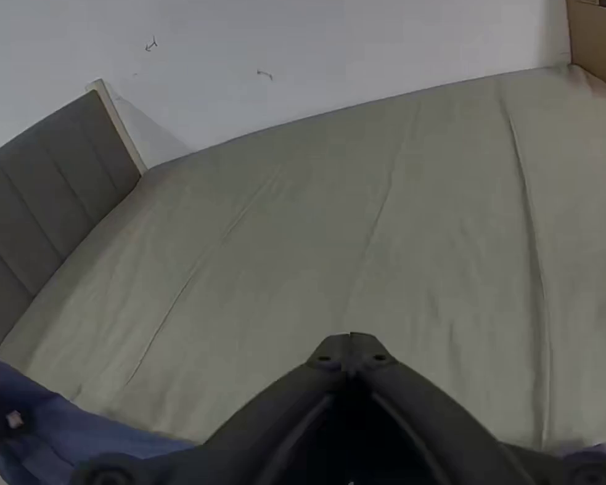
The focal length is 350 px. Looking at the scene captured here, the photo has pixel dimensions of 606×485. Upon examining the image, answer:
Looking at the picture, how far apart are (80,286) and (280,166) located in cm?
53.8

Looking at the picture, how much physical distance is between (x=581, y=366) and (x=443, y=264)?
0.197 metres

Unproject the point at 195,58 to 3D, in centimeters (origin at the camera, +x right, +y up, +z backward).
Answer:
(-34.9, 55.5, -96.0)

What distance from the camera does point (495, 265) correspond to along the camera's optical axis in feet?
1.178

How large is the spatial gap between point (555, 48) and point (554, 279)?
0.871m

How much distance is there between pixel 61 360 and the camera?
507 mm

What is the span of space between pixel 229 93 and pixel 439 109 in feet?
2.112

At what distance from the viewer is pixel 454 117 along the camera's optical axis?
67.6cm

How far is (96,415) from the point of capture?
0.392 metres

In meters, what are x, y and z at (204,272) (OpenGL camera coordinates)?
(-0.160, -0.051, -0.560)

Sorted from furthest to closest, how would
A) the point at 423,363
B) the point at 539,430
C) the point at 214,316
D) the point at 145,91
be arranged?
the point at 145,91
the point at 214,316
the point at 423,363
the point at 539,430

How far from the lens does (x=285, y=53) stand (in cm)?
91.2

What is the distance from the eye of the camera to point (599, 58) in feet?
1.908

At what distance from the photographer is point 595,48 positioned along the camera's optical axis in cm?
58.0

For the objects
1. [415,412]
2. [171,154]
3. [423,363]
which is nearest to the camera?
[415,412]

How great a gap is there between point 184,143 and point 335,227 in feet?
2.810

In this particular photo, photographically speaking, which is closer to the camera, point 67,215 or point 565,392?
point 565,392

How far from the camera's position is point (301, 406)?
0.080m

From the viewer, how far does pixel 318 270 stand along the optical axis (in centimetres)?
46.8

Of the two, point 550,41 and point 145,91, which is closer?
point 550,41

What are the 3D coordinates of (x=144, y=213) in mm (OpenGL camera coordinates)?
(-421, 66, -874)

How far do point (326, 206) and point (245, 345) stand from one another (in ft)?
0.896

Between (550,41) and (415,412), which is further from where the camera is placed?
(550,41)
